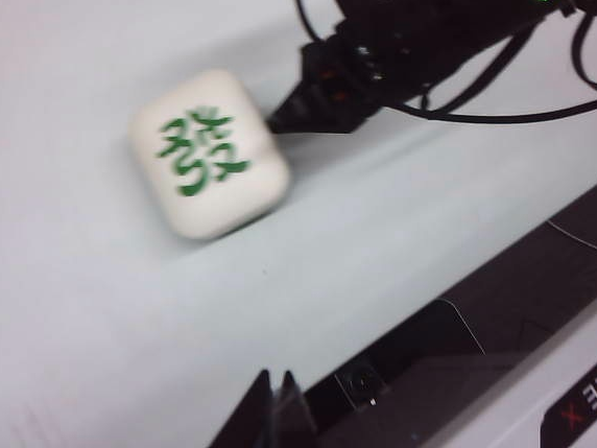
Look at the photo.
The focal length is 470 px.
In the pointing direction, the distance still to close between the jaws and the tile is 0.219 m.
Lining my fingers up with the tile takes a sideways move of 0.066 m left.
